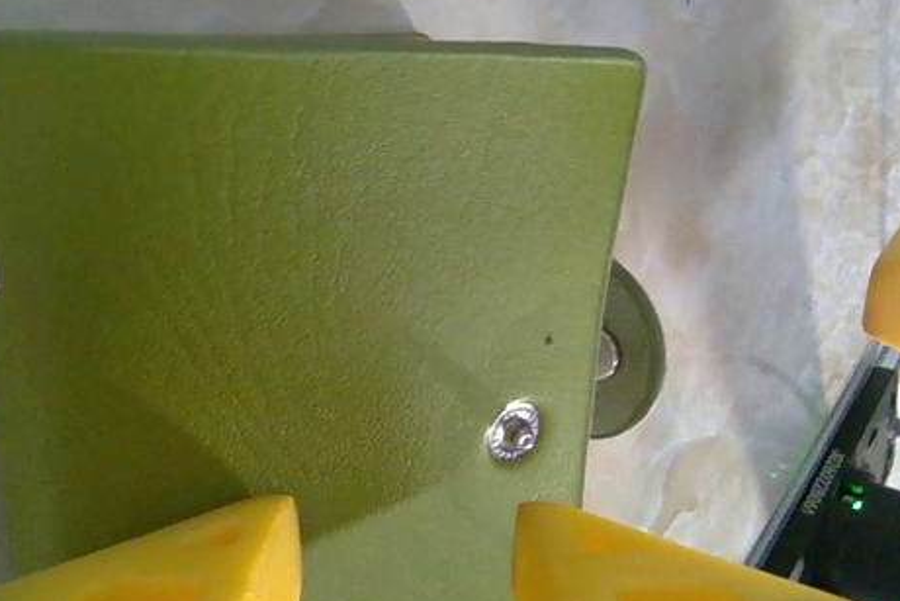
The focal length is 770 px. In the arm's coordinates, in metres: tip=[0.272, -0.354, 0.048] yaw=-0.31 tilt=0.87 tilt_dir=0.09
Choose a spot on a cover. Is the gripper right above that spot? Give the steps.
Cover: pixel (296, 290)
Going straight down, the gripper lands at: (371, 521)
Offset right in the picture ~ -0.011 m
Offset up in the picture ~ 0.032 m
Picture right, in the arm's axes = (cos(yaw), sin(yaw)) = (cos(-0.31), sin(-0.31)) = (0.952, -0.305)
Picture up, in the arm's axes = (-sin(yaw), cos(yaw)) = (0.305, 0.952)
Move = offset right * picture right + offset up * picture up = -0.011 * (0.952, -0.305) + 0.032 * (0.305, 0.952) = (-0.001, 0.034) m
Goal = tip + move = (0.272, -0.354) + (-0.001, 0.034) = (0.271, -0.320) m
Distance to move = sqrt((-0.001)**2 + 0.034**2) = 0.034 m
Lined up (within 0.02 m)? 0.034 >= 0.02, so no
